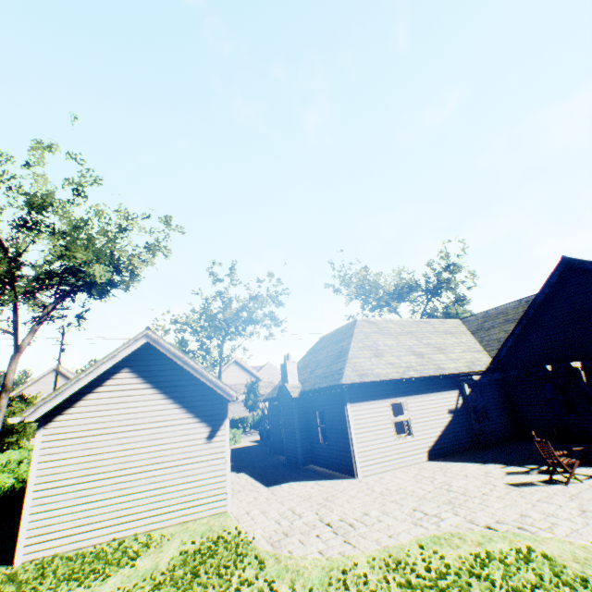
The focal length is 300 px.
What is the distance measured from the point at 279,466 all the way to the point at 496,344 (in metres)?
14.5

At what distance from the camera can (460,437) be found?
13.7m

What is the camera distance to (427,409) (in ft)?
44.5

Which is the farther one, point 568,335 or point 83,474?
point 568,335

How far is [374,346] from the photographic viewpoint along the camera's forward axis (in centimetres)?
1616

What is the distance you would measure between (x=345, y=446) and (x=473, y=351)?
10696 mm

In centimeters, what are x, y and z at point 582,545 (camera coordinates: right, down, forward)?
(508, 442, 525)

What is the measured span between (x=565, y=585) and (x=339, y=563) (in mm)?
3445

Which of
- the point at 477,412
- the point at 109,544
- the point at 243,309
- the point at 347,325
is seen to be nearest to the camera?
the point at 109,544

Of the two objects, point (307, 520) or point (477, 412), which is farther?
point (477, 412)

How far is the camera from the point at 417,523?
6.87 metres

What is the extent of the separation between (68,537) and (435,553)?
8873mm

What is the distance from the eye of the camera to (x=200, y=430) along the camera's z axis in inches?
382

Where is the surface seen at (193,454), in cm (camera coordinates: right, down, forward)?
(-324, 503, 939)

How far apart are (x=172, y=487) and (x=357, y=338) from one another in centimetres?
1129

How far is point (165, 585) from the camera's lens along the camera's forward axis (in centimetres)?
545

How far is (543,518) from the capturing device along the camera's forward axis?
21.0 feet

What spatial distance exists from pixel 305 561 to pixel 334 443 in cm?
727

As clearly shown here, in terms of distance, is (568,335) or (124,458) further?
(568,335)

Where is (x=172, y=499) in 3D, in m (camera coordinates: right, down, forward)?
(-3.67, 6.03, 8.79)

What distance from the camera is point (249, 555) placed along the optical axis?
6.23 m

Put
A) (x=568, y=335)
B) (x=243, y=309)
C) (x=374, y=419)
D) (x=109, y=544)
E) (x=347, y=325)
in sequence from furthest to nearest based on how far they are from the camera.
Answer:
(x=243, y=309) → (x=347, y=325) → (x=568, y=335) → (x=374, y=419) → (x=109, y=544)

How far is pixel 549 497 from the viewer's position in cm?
745
